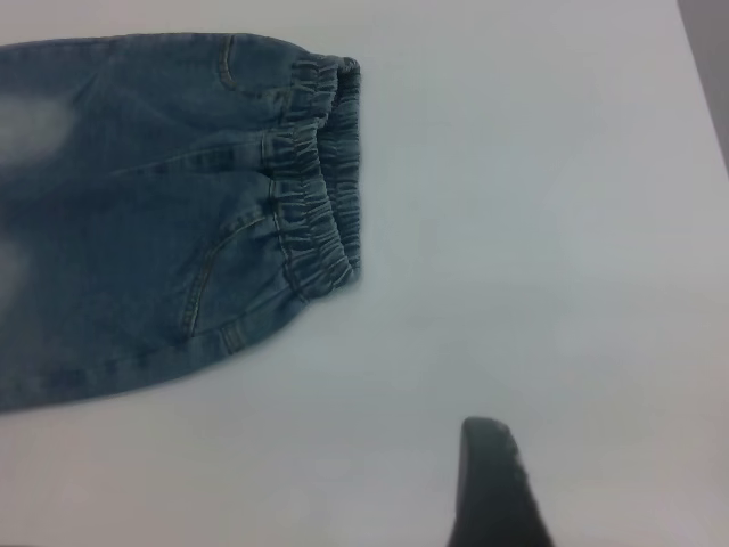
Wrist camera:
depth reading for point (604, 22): 0.605m
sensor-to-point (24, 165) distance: 0.582m
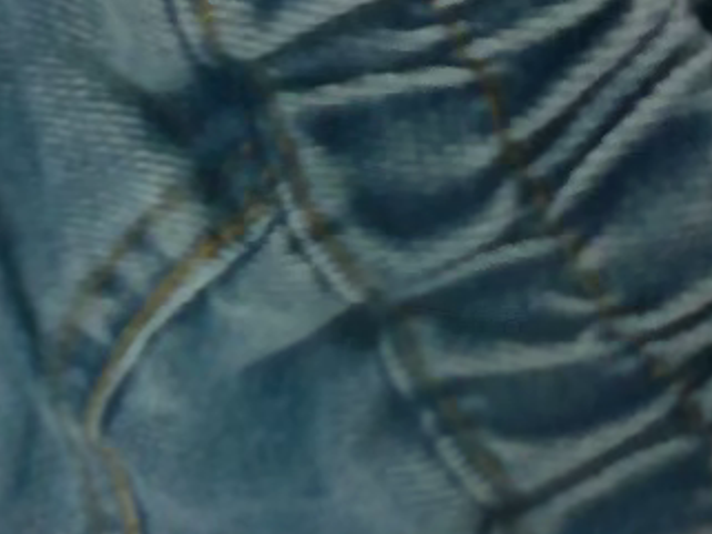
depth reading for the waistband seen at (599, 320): 0.127m
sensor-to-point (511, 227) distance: 0.129m
